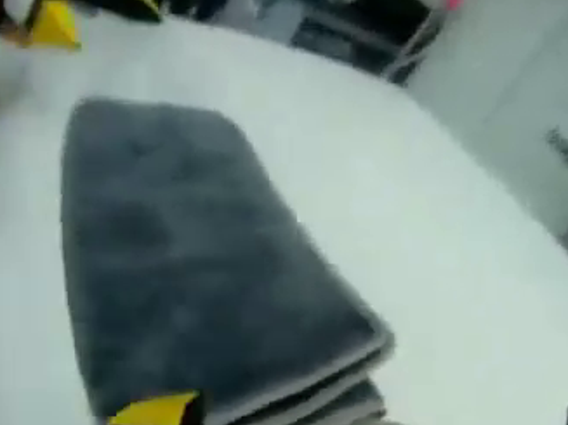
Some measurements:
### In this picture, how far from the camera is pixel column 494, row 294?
about 16 inches

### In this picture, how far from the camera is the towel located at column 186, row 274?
about 9 inches

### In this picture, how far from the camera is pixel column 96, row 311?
about 7 inches

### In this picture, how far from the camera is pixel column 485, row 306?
about 15 inches

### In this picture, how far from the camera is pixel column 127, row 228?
about 10 inches

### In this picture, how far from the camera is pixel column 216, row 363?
about 7 inches

